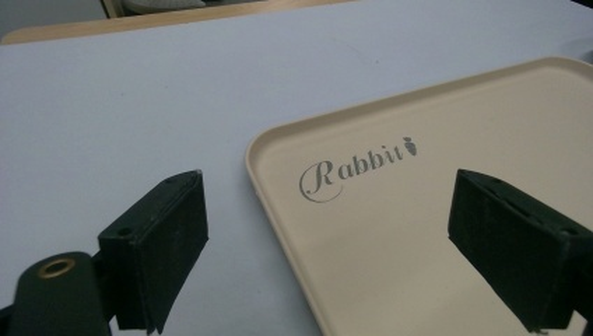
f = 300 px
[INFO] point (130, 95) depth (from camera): 266 millimeters
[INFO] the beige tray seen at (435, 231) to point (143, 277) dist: 172 millimeters
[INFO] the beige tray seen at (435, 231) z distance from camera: 187 millimeters
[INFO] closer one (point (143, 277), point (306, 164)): point (143, 277)
